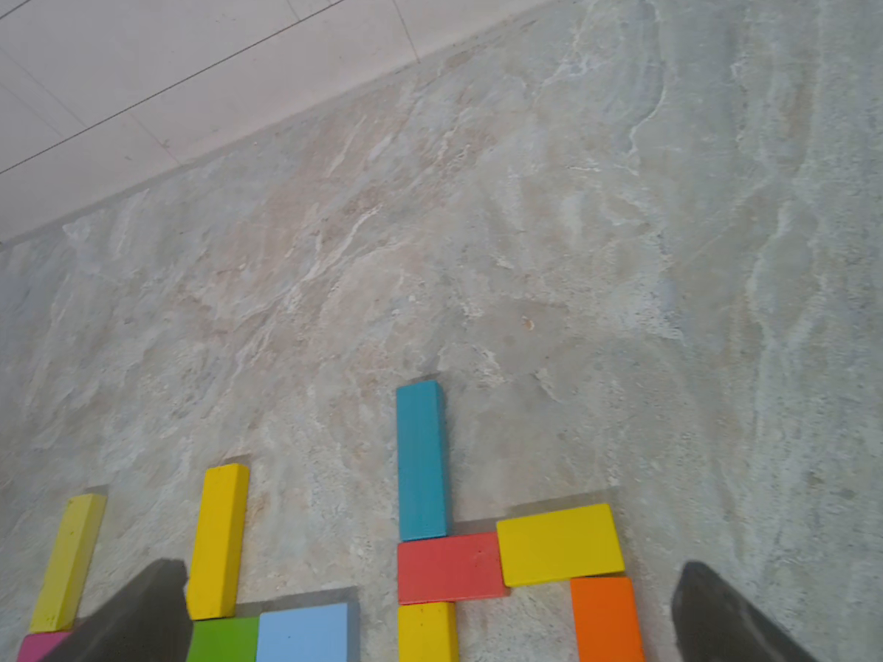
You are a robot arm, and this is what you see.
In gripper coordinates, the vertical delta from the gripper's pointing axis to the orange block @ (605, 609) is 14.5cm down.
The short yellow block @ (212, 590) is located 29.8cm from the end effector's fingertips.
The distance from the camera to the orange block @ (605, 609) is 24.1cm.
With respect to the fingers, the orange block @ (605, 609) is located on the right.
